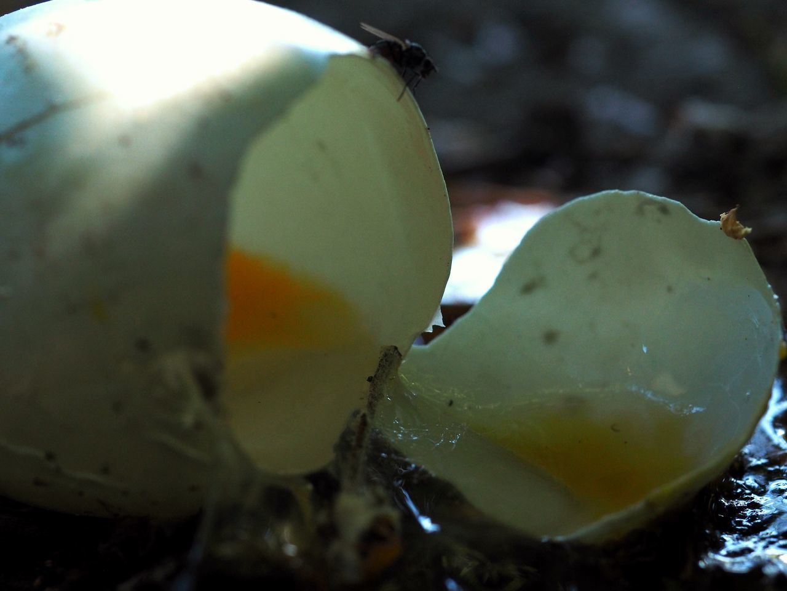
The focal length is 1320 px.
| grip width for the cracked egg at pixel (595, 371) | 3.2 cm |
